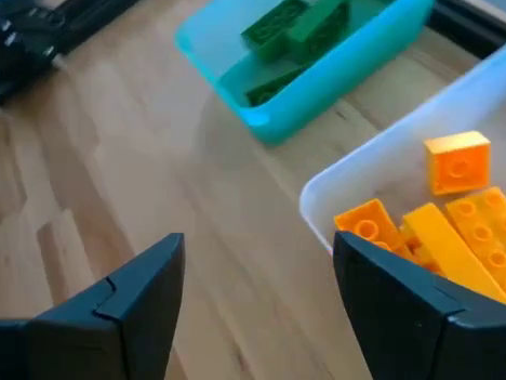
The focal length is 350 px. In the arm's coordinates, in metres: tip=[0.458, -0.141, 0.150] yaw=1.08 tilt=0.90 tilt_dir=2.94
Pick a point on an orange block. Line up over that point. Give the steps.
Orange block: at (495, 233)
Where the gripper would land: (322, 315)
Gap right in the picture ≈ 0.106 m
Gap up in the picture ≈ 0.037 m
Picture right, in the arm's axes = (cos(yaw), sin(yaw)) = (cos(1.08), sin(1.08)) = (0.471, 0.882)
Picture up, in the arm's axes = (-sin(yaw), cos(yaw)) = (-0.882, 0.471)
Move = gap right × picture right + gap up × picture up = 0.106 × (0.471, 0.882) + 0.037 × (-0.882, 0.471) = (0.017, 0.111) m
Target = tip + move = (0.458, -0.141) + (0.017, 0.111) = (0.475, -0.030) m
Distance to move = √(0.017² + 0.111²) = 0.112 m
Already lined up (within 0.02 m)? 0.112 ≥ 0.02, so no
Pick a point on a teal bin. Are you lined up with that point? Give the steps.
Teal bin: at (389, 12)
Where the gripper would land: (322, 315)
Gap right in the picture ≈ 0.077 m
Gap up in the picture ≈ 0.189 m
Picture right, in the arm's axes = (cos(yaw), sin(yaw)) = (cos(1.08), sin(1.08)) = (0.471, 0.882)
Picture up, in the arm's axes = (-sin(yaw), cos(yaw)) = (-0.882, 0.471)
Move = gap right × picture right + gap up × picture up = 0.077 × (0.471, 0.882) + 0.189 × (-0.882, 0.471) = (-0.130, 0.157) m
Target = tip + move = (0.458, -0.141) + (-0.130, 0.157) = (0.328, 0.016) m
Distance to move = √((-0.130)² + 0.157²) = 0.204 m
Lined up (within 0.02 m)? 0.204 ≥ 0.02, so no
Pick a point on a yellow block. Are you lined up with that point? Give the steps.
Yellow block: at (442, 248)
Where the gripper would land: (322, 315)
Gap right in the picture ≈ 0.074 m
Gap up in the picture ≈ 0.028 m
Picture right, in the arm's axes = (cos(yaw), sin(yaw)) = (cos(1.08), sin(1.08)) = (0.471, 0.882)
Picture up, in the arm's axes = (-sin(yaw), cos(yaw)) = (-0.882, 0.471)
Move = gap right × picture right + gap up × picture up = 0.074 × (0.471, 0.882) + 0.028 × (-0.882, 0.471) = (0.010, 0.078) m
Target = tip + move = (0.458, -0.141) + (0.010, 0.078) = (0.468, -0.063) m
Distance to move = √(0.010² + 0.078²) = 0.079 m
Lined up (within 0.02 m)? 0.079 ≥ 0.02, so no
